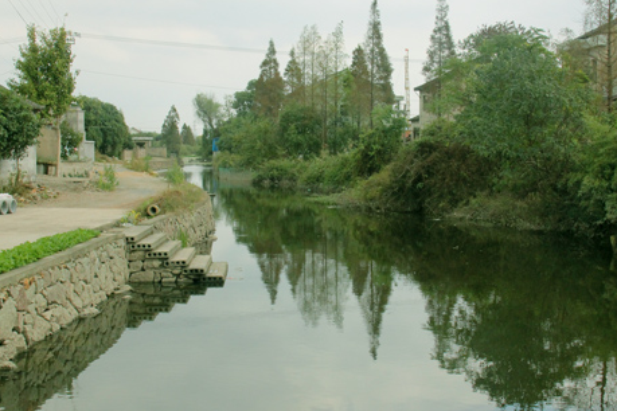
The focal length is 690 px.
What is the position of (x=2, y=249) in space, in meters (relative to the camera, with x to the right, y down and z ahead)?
(-4.76, 0.68, 10.79)

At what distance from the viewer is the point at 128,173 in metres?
37.1

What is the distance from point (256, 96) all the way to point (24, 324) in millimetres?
60673

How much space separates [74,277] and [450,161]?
793 inches

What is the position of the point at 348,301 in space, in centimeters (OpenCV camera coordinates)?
(74, 176, 1264)

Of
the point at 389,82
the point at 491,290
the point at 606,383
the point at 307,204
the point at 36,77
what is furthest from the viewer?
the point at 389,82

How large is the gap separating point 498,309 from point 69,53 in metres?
23.7

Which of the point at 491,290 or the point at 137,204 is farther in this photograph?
the point at 137,204

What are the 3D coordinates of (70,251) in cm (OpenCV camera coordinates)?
(-362, 71, 1057)

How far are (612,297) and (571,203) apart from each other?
9.90m

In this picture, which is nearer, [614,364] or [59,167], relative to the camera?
[614,364]

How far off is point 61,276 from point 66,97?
824 inches

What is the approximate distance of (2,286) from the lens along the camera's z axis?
27.0 ft

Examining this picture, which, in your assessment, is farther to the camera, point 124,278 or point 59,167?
point 59,167

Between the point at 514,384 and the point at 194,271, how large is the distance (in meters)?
7.62

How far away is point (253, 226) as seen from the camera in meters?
25.5

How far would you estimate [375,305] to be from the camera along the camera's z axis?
40.3 ft

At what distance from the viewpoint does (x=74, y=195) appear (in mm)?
22715

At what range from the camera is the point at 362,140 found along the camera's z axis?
38055 millimetres

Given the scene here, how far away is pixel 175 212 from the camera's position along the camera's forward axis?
17.6 meters

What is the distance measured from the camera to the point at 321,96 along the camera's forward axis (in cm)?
5558

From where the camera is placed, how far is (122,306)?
11757mm

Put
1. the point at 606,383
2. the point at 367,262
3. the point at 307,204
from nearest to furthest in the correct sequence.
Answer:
the point at 606,383 → the point at 367,262 → the point at 307,204
